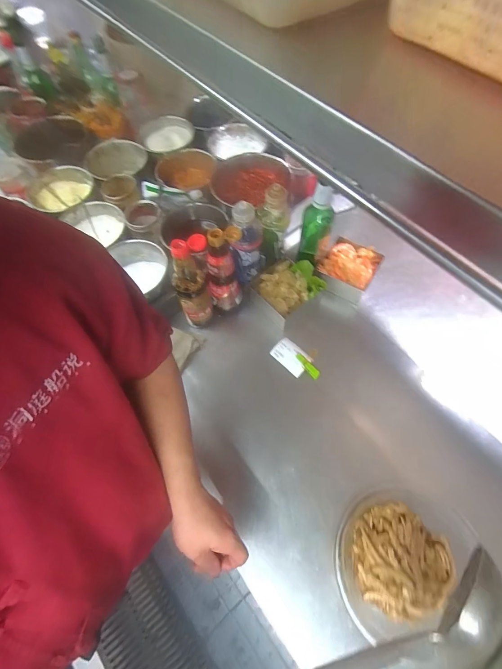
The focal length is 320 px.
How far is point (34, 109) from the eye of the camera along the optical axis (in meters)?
1.01

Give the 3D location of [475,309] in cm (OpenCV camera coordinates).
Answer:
(50.1, -5.7, 72.2)

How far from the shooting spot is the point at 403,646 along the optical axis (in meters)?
0.33

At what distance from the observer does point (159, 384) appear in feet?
1.42

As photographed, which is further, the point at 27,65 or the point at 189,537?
the point at 27,65

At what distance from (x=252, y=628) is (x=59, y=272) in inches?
54.88

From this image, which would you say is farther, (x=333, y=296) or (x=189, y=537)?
(x=333, y=296)

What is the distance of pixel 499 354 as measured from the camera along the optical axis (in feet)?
2.28

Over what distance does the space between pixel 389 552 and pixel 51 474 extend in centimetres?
46.2

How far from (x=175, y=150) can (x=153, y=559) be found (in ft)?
4.75

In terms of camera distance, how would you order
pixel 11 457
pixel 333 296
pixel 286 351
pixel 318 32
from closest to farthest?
pixel 11 457
pixel 318 32
pixel 286 351
pixel 333 296

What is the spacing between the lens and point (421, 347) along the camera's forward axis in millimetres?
732

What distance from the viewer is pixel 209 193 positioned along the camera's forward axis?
0.75 metres

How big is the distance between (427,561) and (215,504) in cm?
31.2

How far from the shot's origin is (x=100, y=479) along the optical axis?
1.003ft

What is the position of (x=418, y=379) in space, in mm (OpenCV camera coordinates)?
(346, 93, 668)

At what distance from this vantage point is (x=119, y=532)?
352mm

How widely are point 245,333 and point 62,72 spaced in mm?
1027

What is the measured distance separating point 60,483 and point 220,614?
1243mm

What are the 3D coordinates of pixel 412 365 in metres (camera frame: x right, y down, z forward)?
(0.333, 0.064, 0.664)

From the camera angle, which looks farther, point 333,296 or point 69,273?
point 333,296

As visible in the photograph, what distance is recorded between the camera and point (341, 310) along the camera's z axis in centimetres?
74.7

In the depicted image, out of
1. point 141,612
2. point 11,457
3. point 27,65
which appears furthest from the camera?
point 141,612
